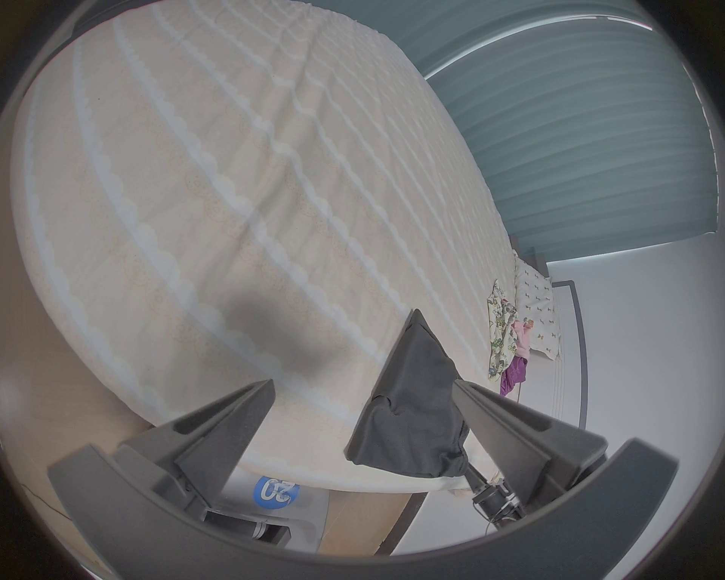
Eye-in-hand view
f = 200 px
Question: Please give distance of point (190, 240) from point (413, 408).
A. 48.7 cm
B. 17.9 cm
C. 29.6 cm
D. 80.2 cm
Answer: C

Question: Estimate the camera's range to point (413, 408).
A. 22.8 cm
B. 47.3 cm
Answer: A

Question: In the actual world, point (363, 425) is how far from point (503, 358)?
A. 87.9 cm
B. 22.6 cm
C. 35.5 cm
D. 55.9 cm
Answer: D

